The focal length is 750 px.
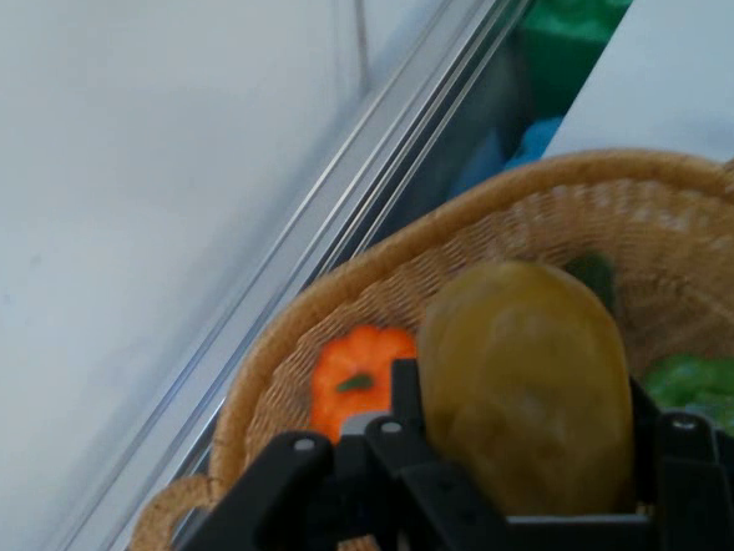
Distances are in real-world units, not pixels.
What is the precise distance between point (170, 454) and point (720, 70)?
51.3 centimetres

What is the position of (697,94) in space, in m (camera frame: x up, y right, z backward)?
(0.141, 0.256, -0.587)

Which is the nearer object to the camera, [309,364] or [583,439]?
[583,439]

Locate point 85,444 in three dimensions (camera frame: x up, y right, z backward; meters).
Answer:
(-0.129, -0.214, -0.580)

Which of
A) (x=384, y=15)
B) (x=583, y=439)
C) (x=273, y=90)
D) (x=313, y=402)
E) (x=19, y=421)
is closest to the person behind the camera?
(x=583, y=439)

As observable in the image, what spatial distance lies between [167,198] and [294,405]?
7.52 inches

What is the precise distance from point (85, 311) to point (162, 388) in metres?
0.09

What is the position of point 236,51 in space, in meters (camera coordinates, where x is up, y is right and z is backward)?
(0.170, -0.099, -0.572)

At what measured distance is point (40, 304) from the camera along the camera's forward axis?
19.98 inches

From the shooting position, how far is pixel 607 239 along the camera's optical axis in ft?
1.60

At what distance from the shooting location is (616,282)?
48.2cm

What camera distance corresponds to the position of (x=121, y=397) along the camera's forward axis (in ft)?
1.94

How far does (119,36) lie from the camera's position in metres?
0.48

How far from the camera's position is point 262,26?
1.930 ft

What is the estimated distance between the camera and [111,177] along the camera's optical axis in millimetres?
516

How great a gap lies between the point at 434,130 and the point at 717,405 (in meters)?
0.45

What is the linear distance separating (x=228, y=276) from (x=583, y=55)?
20.10 inches

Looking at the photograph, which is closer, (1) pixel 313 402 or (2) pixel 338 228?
(1) pixel 313 402

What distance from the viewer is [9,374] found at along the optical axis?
1.665ft

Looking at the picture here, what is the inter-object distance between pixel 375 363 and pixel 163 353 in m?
0.23

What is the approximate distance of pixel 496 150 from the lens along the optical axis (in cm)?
96.2

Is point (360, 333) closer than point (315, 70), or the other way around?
point (360, 333)

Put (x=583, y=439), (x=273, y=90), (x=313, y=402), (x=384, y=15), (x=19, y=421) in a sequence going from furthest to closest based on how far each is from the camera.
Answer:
(x=384, y=15)
(x=273, y=90)
(x=19, y=421)
(x=313, y=402)
(x=583, y=439)
